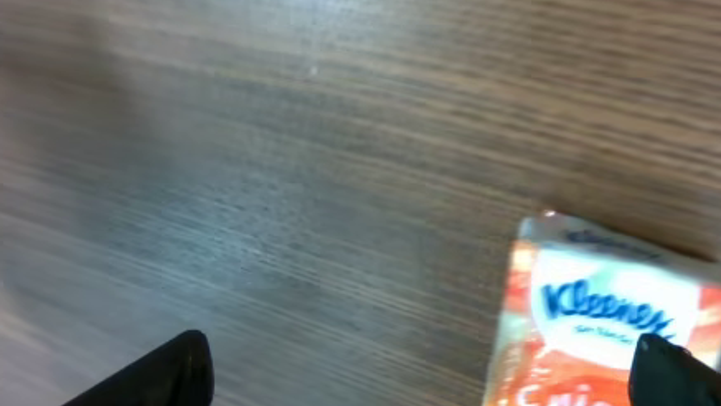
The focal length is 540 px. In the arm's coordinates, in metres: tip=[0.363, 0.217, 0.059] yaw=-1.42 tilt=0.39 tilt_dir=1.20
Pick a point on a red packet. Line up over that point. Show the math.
Red packet: at (599, 287)
Spot straight below the gripper: (496, 233)
Error right in the image ≈ 0.029 m
Error up in the image ≈ -0.001 m
Image right, in the arm's axes = (cos(yaw), sin(yaw)) = (cos(-1.42), sin(-1.42)) = (0.150, -0.989)
Image up, in the arm's axes = (-sin(yaw), cos(yaw)) = (0.989, 0.150)
Move = error right × image right + error up × image up = 0.029 × (0.150, -0.989) + (-0.001) × (0.989, 0.150) = (0.003, -0.029) m
New position = tip + move = (0.363, 0.217) + (0.003, -0.029) = (0.366, 0.188) m
Distance to move = √(0.003² + (-0.029)²) = 0.029 m
Lined up to begin with (within 0.02 m)? 0.029 ≥ 0.02, so no
